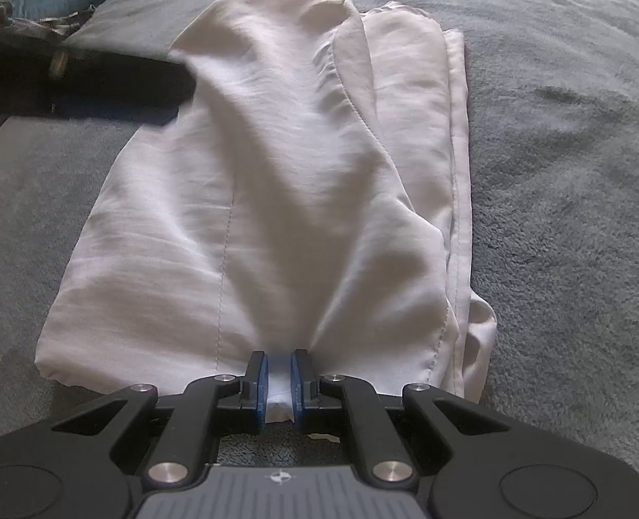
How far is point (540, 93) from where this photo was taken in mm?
210

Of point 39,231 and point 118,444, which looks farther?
point 39,231

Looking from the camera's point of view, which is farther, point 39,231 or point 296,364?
point 39,231

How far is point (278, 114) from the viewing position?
7.52 inches

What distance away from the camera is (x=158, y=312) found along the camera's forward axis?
0.495 ft

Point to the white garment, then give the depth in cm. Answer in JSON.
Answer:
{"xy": [264, 206], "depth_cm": 16.3}

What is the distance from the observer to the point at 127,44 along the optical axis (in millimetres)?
393

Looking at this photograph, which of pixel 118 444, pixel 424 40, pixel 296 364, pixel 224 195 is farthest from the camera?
pixel 424 40

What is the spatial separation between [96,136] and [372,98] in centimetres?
24.2

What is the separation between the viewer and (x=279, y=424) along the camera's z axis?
0.136m

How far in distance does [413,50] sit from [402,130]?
73mm

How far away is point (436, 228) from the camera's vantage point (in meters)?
0.150

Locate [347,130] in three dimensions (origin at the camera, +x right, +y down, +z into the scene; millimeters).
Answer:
(14, -63, 181)

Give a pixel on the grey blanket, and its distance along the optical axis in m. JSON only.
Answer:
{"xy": [567, 149], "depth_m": 0.186}

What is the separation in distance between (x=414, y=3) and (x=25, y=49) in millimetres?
352

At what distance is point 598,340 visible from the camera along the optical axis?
13.3cm

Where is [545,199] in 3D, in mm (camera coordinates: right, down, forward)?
(118, -31, 173)

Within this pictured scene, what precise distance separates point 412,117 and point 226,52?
13.5 centimetres

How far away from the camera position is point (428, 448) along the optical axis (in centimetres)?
6.8
